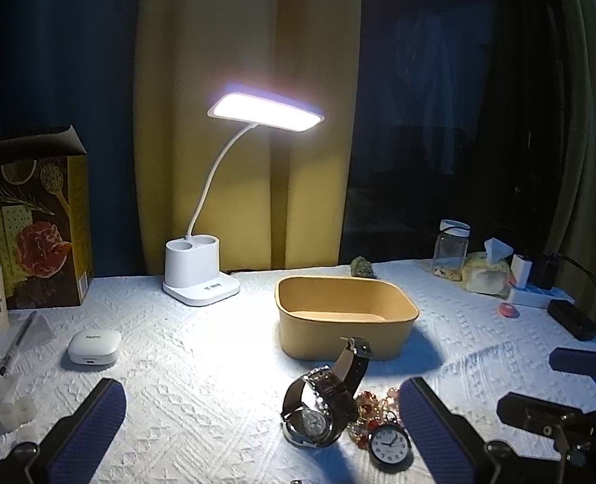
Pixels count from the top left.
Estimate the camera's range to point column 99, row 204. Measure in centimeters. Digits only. 47.0
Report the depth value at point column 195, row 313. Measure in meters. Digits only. 0.408
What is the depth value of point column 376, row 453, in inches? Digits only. 8.1
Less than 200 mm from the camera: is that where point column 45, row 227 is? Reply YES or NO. NO
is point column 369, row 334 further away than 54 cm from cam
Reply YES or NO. NO
